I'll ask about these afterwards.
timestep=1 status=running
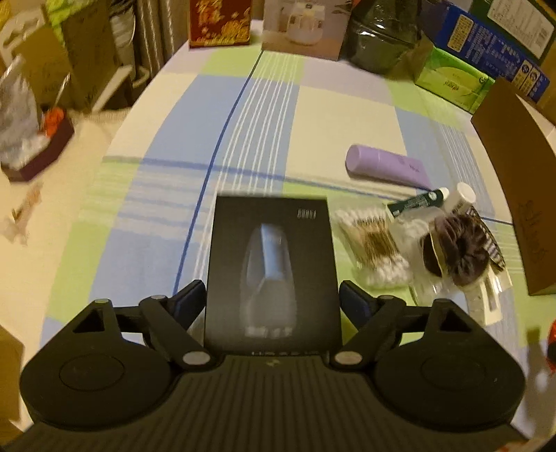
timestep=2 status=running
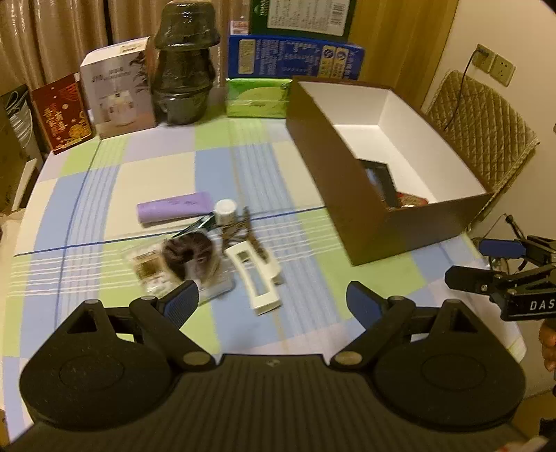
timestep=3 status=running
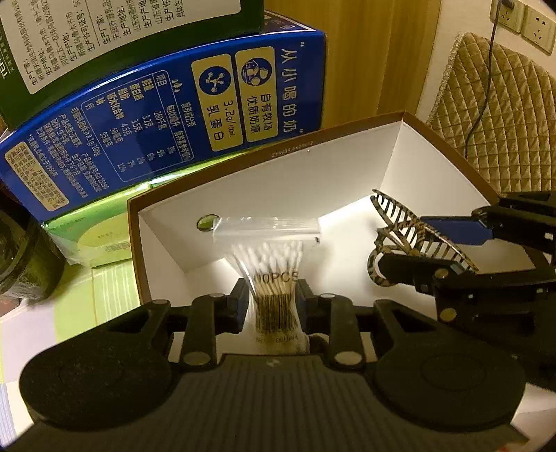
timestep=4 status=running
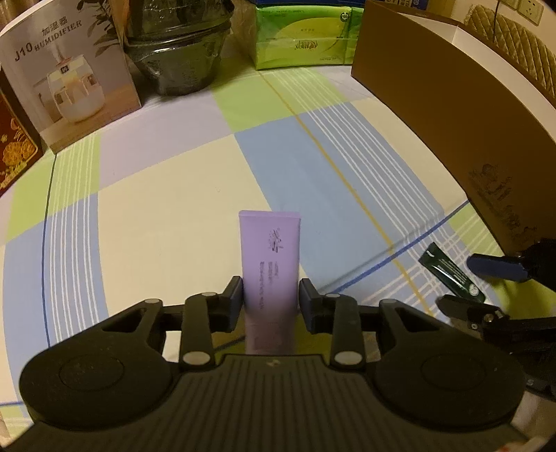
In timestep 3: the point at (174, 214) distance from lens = 7.1 inches
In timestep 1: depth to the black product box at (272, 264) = 5.5 inches
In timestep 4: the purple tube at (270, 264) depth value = 5.2 inches
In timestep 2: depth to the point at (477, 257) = 14.3 inches
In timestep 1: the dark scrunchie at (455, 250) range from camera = 5.9 inches
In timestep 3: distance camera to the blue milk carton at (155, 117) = 6.1 inches
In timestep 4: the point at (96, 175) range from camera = 8.5 inches
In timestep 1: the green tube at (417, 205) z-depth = 9.3 inches
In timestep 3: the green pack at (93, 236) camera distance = 8.0 inches
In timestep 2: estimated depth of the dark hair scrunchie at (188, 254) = 10.1 inches
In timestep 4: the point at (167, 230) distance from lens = 7.4 inches
